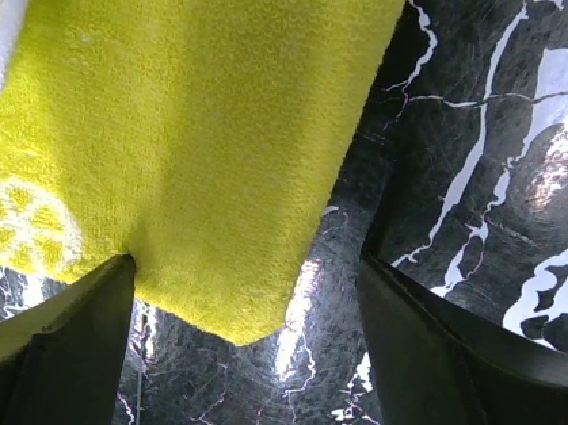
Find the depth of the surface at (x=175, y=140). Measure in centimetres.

Its depth is about 12.1cm.

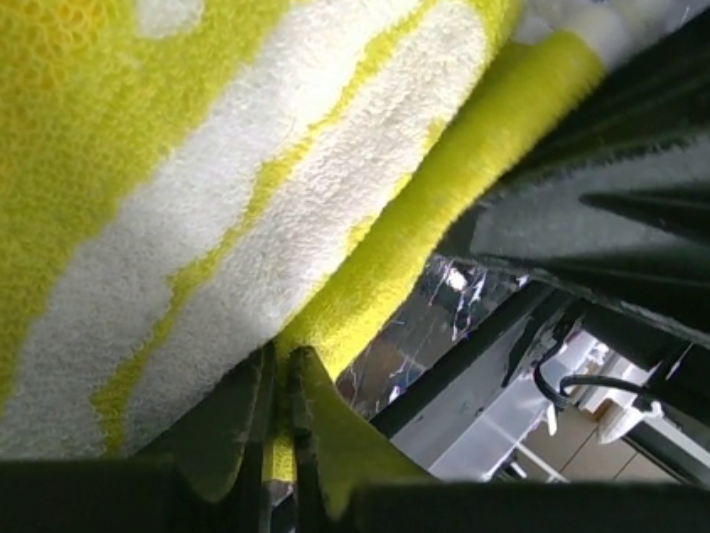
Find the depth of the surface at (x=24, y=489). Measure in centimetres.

Its depth is about 3.1cm.

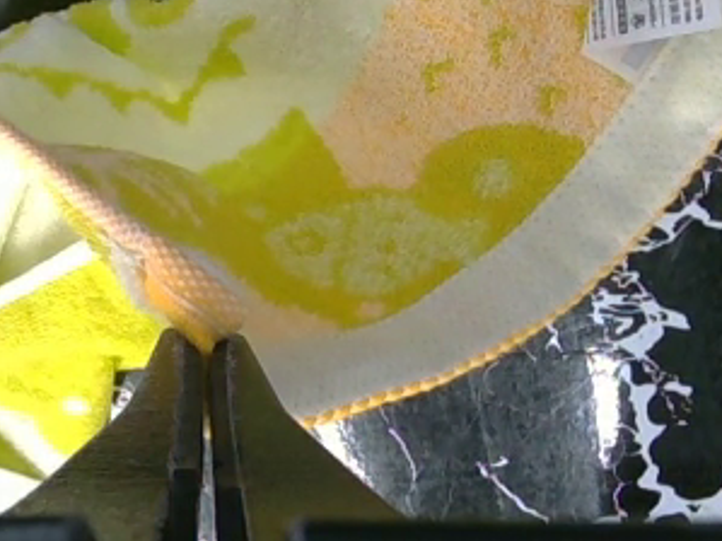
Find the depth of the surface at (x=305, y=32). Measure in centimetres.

Its depth is about 22.7cm.

